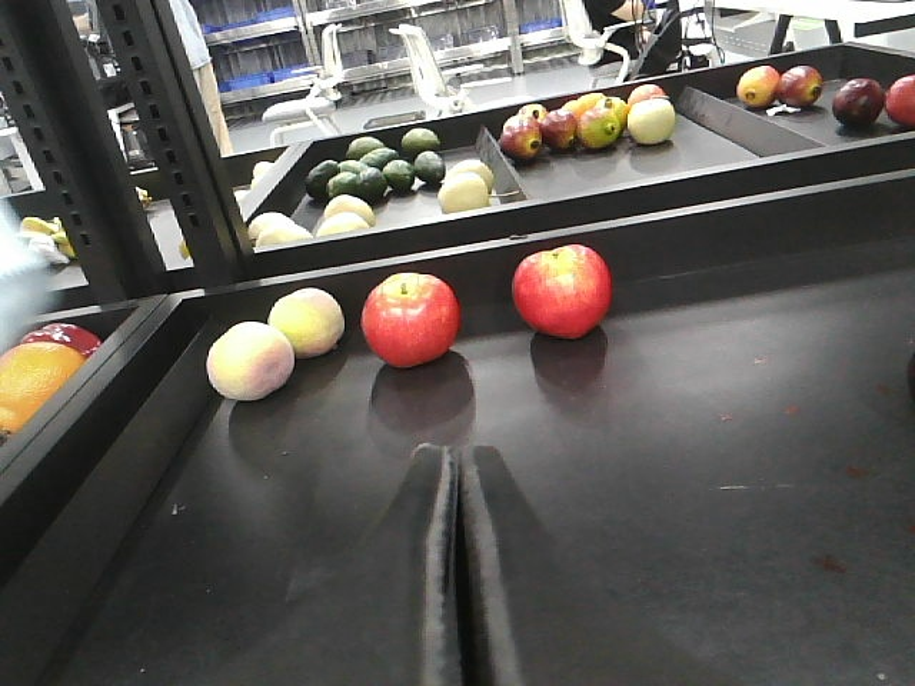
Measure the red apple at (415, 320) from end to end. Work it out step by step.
Actual size ~ 9.6 cm
Opposite edges: (362, 320), (459, 320)
Apparent size = 459 - 362 = 97 px
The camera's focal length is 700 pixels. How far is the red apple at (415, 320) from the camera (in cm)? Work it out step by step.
Depth = focal length * actual size / apparent size = 700 * 9.6 / 97 = 69.3 cm
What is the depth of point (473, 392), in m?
0.655
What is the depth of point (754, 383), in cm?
58.5
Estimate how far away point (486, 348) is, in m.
0.729
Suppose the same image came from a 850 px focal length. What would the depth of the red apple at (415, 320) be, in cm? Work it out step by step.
Depth = focal length * actual size / apparent size = 850 * 9.6 / 97 = 84.1 cm
